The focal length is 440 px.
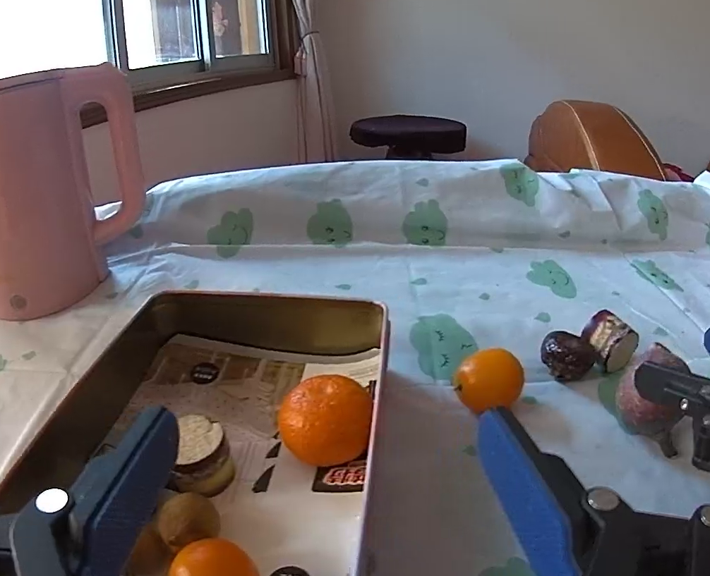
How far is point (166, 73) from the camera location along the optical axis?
1.379 m

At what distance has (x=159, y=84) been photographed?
1.353 meters

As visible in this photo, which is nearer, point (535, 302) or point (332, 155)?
point (535, 302)

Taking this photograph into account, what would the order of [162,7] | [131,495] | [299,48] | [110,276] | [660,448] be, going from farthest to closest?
[299,48]
[162,7]
[110,276]
[660,448]
[131,495]

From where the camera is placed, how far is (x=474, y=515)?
17.1 centimetres

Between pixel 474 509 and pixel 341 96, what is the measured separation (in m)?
2.615

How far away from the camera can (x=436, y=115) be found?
7.849ft

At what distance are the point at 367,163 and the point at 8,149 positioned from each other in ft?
1.164

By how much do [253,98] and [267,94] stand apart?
0.133 metres

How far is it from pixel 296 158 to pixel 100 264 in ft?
6.957

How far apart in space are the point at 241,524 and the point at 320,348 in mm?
125

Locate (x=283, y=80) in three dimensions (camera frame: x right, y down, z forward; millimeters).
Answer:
(-368, -1112, 2098)

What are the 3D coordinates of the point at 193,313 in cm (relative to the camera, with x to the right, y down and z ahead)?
(-10.5, 1.6, 26.6)

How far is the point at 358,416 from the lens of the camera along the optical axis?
0.186 metres

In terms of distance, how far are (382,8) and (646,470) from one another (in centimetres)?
262.5

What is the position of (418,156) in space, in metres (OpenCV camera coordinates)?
(0.323, -0.652, 2.066)

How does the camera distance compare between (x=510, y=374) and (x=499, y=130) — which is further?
(x=499, y=130)

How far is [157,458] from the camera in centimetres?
9.3

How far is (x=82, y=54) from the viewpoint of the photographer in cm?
103.1

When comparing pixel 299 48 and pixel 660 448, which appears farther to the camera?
pixel 299 48

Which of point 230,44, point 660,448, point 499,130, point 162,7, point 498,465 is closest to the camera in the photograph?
point 498,465

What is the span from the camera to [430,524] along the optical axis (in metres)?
0.169

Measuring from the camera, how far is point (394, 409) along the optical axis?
234 millimetres
